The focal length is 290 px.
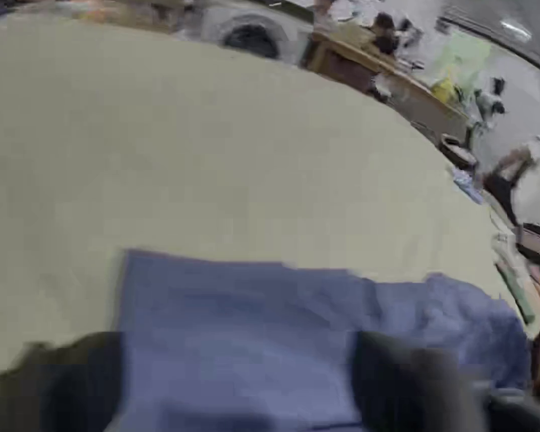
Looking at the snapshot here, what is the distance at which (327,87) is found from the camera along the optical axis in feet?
3.303

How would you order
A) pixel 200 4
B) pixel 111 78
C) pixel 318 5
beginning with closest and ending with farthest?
pixel 111 78, pixel 200 4, pixel 318 5

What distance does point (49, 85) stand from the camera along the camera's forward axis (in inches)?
12.37

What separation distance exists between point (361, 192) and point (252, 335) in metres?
0.319

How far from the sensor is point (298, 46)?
1.427 metres

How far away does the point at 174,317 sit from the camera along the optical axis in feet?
0.602

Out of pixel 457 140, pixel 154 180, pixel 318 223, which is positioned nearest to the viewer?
pixel 154 180

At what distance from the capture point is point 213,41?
1297 mm

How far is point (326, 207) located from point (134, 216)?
236mm

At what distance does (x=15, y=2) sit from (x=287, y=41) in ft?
16.618

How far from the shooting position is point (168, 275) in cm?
20.4

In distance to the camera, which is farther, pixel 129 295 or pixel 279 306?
pixel 279 306

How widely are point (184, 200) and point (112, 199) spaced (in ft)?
0.229

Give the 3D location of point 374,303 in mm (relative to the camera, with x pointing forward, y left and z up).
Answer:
(271, -106, -87)

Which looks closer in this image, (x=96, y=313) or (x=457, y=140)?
(x=96, y=313)

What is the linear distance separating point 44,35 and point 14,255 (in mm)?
690

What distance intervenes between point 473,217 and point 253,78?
0.703 meters

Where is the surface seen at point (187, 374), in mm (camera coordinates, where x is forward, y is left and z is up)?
(161, 49, -102)

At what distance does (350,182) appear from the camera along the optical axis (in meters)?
0.457

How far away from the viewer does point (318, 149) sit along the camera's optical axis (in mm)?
501

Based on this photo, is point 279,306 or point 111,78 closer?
point 279,306

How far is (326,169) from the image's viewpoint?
1.482 ft

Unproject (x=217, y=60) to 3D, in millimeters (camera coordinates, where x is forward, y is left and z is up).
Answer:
(738, 143, 449)
